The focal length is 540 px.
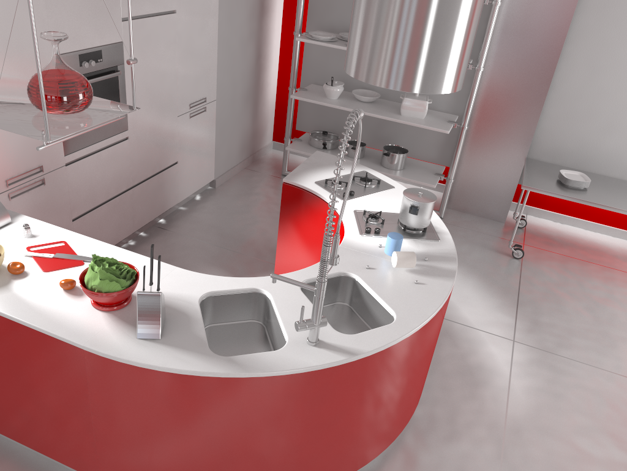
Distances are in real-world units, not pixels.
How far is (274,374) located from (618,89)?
4.06m

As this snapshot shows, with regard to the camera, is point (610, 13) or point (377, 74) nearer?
point (377, 74)

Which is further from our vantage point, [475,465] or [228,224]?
[228,224]

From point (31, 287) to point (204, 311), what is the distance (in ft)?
2.35

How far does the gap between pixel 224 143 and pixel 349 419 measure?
3465 mm

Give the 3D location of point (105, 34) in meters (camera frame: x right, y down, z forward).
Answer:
(-1.28, -1.23, 3.33)

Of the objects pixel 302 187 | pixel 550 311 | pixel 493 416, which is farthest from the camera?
pixel 550 311

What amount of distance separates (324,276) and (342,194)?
1.43m

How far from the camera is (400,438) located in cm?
290

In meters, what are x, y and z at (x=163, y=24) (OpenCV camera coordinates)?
(-1.06, -1.49, 3.83)

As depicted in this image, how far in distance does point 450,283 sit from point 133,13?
262 centimetres

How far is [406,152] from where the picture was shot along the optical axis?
514cm

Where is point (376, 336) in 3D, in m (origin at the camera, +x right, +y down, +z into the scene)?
(0.26, 0.41, 2.23)

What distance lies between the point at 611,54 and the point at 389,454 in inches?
145

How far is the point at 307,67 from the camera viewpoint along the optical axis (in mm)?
5424

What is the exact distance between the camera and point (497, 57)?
469cm

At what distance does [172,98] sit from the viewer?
4.18 meters

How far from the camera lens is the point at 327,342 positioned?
7.12 ft

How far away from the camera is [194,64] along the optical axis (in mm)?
4338

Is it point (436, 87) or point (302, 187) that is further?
point (302, 187)

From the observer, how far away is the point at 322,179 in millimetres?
3542

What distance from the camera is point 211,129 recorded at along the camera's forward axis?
192 inches

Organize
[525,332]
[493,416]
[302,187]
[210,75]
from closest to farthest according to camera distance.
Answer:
[493,416]
[302,187]
[525,332]
[210,75]
